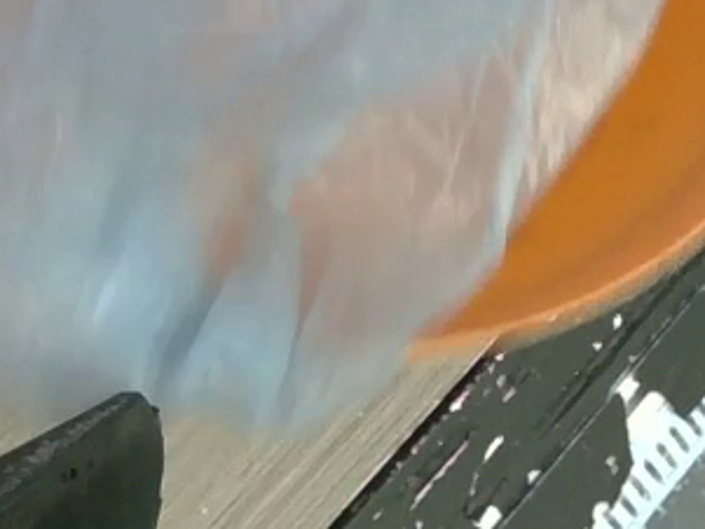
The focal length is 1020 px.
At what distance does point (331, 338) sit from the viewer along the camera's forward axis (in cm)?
17.6

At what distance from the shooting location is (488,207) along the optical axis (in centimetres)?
17.4

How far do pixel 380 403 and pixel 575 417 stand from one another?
103 millimetres

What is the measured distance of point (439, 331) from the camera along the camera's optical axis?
18.7 centimetres

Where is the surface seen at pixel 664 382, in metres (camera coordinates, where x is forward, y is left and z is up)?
(0.497, -0.159, -0.060)

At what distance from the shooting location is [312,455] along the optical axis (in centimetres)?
43.6

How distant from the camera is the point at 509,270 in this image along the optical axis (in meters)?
0.214

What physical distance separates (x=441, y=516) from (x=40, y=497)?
36.9 cm

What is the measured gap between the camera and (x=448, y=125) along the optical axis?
17.2cm

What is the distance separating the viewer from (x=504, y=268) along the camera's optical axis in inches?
8.46

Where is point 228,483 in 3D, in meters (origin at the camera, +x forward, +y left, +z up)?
(0.424, 0.050, -0.091)

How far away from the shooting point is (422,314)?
17.8 cm

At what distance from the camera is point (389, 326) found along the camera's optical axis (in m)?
0.177

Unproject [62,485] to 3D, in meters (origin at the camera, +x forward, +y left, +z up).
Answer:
(0.115, 0.032, -0.025)
